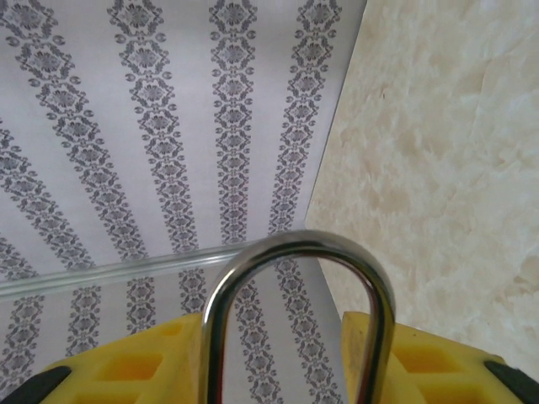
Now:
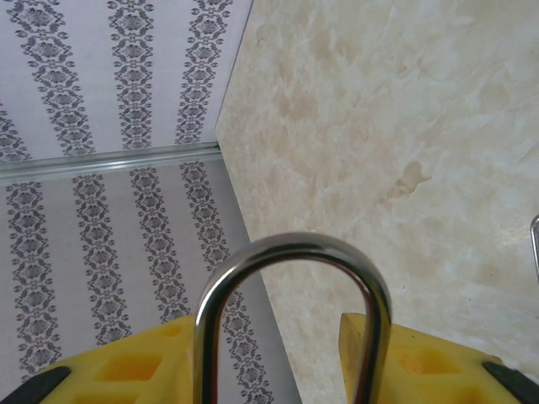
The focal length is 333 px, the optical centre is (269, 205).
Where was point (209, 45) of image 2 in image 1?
[297, 150]
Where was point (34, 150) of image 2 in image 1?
[151, 249]
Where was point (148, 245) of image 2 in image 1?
[244, 338]
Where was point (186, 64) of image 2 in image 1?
[278, 167]
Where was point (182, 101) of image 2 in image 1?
[274, 199]
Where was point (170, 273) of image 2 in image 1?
[265, 370]
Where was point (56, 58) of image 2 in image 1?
[174, 175]
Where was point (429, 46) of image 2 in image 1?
[527, 139]
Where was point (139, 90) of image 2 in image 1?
[237, 193]
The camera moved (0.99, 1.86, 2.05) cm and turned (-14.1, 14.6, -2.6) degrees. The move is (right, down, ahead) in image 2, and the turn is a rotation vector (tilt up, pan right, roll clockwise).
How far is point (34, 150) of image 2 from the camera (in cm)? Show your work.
Match in image 1: (151, 249)
Lens distortion: small
Without the rotation = (151, 249) rotated by (14.1, -14.6, 2.6) degrees = (43, 158)
Disparity in x = 43 - 34 = 9 px, too small to triangulate
Depth ≈ 75.0 cm
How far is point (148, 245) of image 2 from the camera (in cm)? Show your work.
Match in image 1: (244, 338)
Lens distortion: small
Without the rotation = (244, 338) rotated by (14.1, -14.6, 2.6) degrees = (155, 251)
Disparity in x = 155 - 148 = 7 px, too small to triangulate
Depth ≈ 81.8 cm
